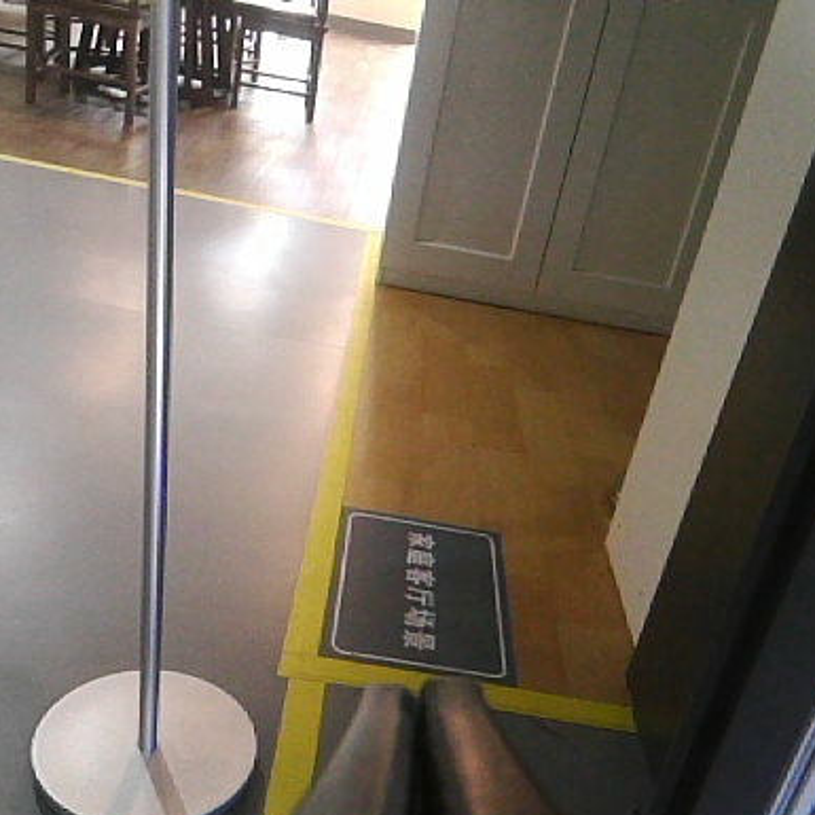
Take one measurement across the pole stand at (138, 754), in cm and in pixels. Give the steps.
True span ≈ 27.2 cm
Edge pixels: (32, 754), (255, 754)
Span in the image = 255 - 32 = 223 px
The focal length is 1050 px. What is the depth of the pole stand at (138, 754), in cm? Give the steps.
Depth = focal length × true span / span in the image = 1050 × 27.2 / 223 = 128.1 cm
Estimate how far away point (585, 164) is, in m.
3.150
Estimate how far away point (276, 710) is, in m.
1.495
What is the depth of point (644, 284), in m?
3.317
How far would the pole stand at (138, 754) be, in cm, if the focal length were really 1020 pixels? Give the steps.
Depth = focal length × true span / span in the image = 1020 × 27.2 / 223 = 124.4 cm
